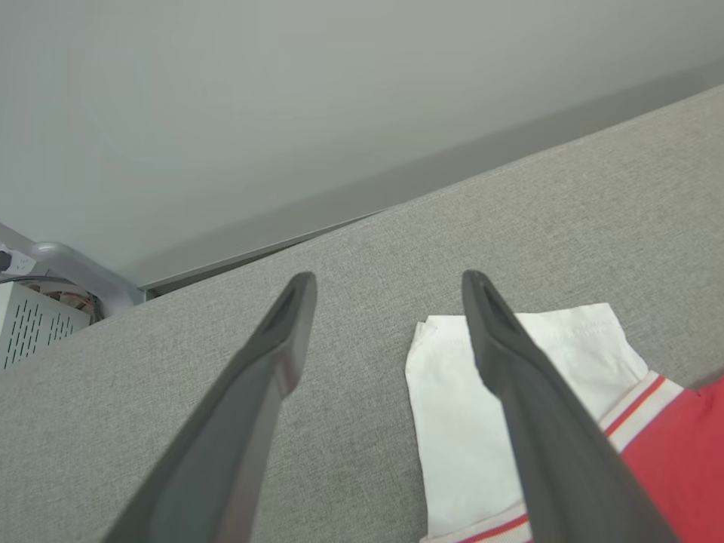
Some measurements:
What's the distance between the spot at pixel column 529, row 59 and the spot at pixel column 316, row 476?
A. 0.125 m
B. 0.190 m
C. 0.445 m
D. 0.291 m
C.

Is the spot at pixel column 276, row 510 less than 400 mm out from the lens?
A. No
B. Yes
B.

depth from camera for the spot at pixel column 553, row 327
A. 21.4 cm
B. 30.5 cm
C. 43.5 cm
A.

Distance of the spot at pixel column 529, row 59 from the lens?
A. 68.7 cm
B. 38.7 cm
B.

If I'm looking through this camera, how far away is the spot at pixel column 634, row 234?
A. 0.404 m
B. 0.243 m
B.

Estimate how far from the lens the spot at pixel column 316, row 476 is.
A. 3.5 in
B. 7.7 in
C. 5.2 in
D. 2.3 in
B.

